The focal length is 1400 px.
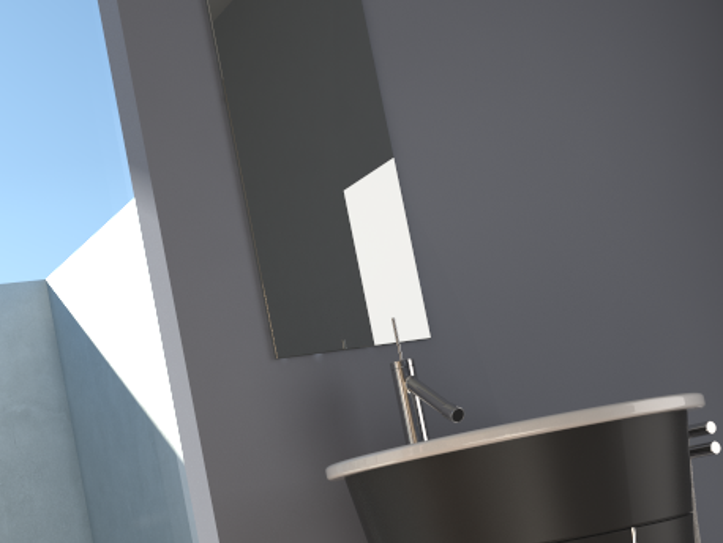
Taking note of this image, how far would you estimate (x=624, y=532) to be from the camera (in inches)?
85.8

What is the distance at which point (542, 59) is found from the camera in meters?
3.22

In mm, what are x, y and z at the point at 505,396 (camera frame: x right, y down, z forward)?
(300, 264, 2959)

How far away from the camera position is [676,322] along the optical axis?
322 centimetres

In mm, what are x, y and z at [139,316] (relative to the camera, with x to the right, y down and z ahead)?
(-437, 87, 2739)

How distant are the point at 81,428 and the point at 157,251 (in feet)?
1.23

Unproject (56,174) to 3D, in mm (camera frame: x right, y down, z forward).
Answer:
(-599, -193, 2731)

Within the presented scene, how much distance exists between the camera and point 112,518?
2.61 metres

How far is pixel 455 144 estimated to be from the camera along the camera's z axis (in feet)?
10.0

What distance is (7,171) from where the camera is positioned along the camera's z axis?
2.68 metres

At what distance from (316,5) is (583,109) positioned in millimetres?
676

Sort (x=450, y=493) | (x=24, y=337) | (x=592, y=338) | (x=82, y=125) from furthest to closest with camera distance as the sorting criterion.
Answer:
(x=592, y=338) > (x=82, y=125) > (x=24, y=337) > (x=450, y=493)

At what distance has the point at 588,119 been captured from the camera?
3244 millimetres

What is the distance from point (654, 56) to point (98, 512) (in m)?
1.69

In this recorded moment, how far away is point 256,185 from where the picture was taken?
110 inches

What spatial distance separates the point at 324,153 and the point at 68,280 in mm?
585

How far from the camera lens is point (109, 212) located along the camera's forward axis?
276 cm

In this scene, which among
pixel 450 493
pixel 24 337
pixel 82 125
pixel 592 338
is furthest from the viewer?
pixel 592 338

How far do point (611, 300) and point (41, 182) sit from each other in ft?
4.17

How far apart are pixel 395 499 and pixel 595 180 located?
47.6 inches

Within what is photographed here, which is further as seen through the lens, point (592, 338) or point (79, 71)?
point (592, 338)

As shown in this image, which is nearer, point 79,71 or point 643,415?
point 643,415

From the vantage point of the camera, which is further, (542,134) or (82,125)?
(542,134)
